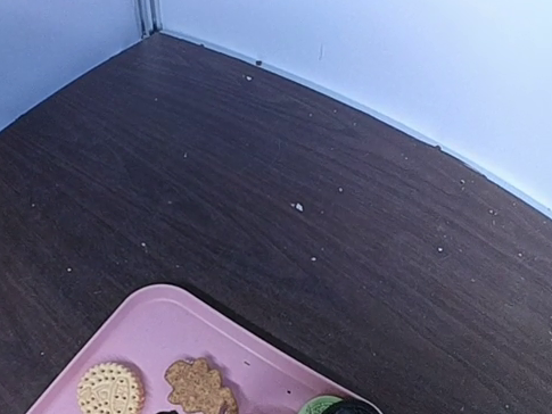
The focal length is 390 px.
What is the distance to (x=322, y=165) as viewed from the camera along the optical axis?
0.391m

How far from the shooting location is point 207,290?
0.293 m

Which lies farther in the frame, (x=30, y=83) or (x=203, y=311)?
(x=30, y=83)

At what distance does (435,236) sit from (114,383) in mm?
302

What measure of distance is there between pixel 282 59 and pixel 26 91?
1.200 feet

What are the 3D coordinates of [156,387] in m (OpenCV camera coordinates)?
(-0.081, 0.125, 0.238)

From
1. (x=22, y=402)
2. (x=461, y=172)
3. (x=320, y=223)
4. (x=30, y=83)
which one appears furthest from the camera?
(x=30, y=83)

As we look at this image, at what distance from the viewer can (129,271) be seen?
0.974 feet

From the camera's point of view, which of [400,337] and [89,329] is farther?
[400,337]

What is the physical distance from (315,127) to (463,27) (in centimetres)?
20.1

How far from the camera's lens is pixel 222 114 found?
0.430 m

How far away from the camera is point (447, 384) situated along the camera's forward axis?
0.849ft

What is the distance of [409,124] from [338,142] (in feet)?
0.392

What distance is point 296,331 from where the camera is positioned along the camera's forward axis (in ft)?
0.916

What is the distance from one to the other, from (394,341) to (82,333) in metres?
0.241

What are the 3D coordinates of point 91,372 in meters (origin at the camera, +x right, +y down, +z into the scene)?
(-0.127, 0.115, 0.229)

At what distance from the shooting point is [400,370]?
0.869 ft

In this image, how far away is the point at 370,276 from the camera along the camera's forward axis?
315 mm

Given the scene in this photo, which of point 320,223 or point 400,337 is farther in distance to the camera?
point 320,223

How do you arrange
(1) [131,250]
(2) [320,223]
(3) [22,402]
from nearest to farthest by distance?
(3) [22,402], (1) [131,250], (2) [320,223]

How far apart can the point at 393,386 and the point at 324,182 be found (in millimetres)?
200

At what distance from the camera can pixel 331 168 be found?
39.0 centimetres

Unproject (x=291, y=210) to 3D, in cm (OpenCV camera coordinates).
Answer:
(1.4, 0.4, 35.0)
